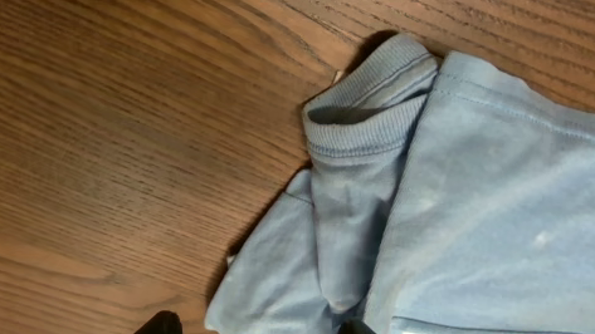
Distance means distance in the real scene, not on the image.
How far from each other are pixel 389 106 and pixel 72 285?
193mm

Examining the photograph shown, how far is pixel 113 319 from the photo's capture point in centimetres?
22.9

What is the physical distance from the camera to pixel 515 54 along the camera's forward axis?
0.189 meters

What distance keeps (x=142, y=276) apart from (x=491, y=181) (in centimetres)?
18.5

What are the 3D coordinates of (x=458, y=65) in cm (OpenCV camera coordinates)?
(6.5, -4.1, 17.5)

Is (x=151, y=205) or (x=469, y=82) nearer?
(x=469, y=82)

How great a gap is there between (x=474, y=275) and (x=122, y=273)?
0.623ft

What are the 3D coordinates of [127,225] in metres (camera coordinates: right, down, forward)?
(-0.088, 0.030, 0.203)

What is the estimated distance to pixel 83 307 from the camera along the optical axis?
0.733ft

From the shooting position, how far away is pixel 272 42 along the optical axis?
174mm

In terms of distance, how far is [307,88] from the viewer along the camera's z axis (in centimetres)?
18.4

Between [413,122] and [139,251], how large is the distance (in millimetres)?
152

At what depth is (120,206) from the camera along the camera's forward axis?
198mm

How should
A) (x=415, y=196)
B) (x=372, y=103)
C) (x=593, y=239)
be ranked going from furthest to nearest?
(x=593, y=239), (x=415, y=196), (x=372, y=103)

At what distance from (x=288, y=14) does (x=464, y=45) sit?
0.253 ft

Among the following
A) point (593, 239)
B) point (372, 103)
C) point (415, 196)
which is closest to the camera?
point (372, 103)

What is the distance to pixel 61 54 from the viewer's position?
0.541ft

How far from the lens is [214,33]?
0.169 m

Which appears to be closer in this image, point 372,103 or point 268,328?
point 372,103

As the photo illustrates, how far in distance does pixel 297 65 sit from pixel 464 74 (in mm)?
69

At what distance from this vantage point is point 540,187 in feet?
0.666

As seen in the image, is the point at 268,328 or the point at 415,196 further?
the point at 268,328

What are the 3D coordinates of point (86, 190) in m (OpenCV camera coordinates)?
(-0.104, 0.011, 0.192)
